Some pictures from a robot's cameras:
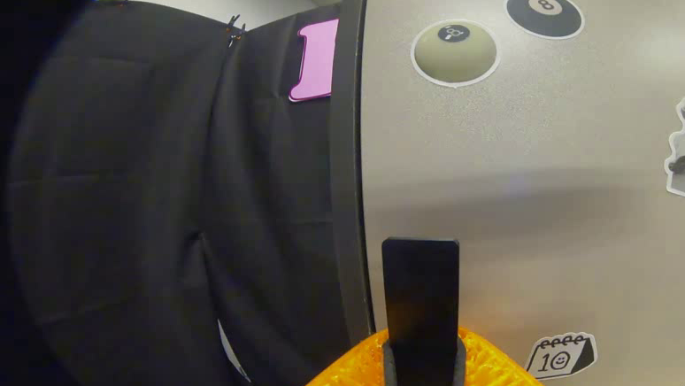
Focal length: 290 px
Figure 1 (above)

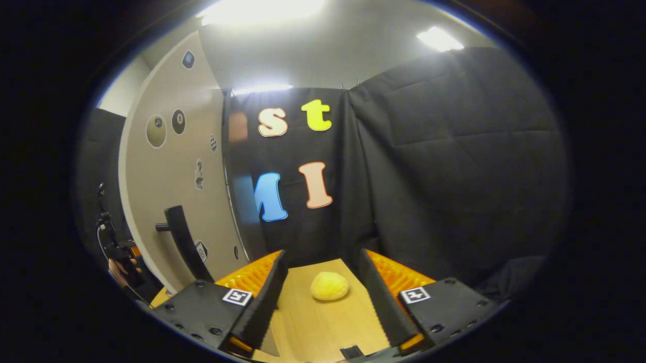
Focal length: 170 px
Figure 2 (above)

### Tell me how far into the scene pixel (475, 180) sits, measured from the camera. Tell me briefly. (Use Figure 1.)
About 11.9cm from the camera.

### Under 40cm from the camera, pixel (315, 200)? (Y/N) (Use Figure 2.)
Y

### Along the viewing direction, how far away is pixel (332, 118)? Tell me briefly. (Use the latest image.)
I'd say 27.6cm.

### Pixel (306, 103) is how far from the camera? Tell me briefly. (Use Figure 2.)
26.8cm or so.

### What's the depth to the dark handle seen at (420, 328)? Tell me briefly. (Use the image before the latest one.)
It's 9.1cm away.

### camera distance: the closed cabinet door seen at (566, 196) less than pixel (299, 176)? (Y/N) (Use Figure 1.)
Y

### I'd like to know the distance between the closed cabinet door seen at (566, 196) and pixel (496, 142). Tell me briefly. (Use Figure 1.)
Close to 4.4cm.

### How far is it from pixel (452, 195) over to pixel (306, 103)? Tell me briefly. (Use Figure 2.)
The distance is about 28.5cm.

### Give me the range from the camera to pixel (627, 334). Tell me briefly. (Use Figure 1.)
I'd say 7.4cm.

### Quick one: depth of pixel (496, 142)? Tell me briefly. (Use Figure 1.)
11.4cm.

